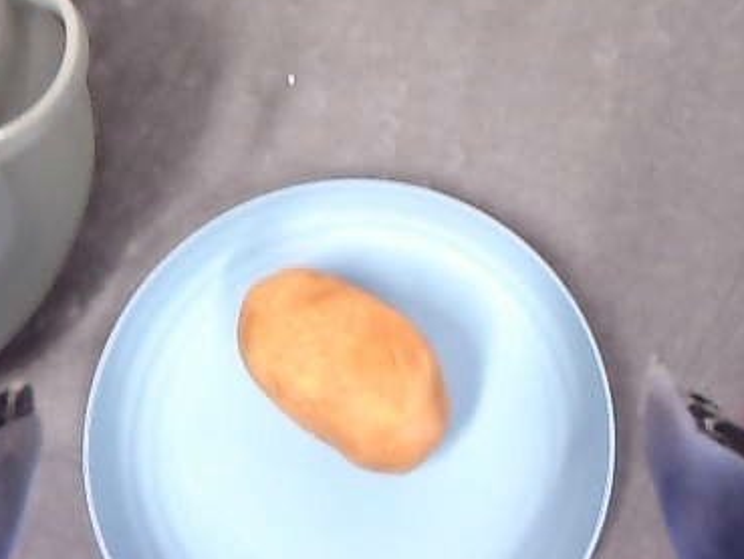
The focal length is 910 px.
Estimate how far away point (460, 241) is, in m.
0.38
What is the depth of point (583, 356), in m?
0.34
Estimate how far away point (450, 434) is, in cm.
35.6
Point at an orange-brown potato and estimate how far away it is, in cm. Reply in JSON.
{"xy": [341, 362], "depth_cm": 31.6}
